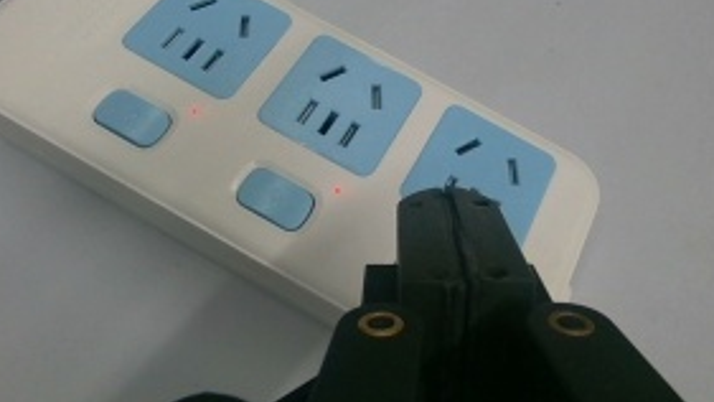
- To drag the power strip at x=224, y=113 across to the blue button at x=273, y=197, does it go up or down in the image?
= down
- To sit in the horizontal centre of the image, should the power strip at x=224, y=113 move right or left?
= right
- Is the blue button at x=273, y=197 under 1 in wide? Answer yes or no.
= yes
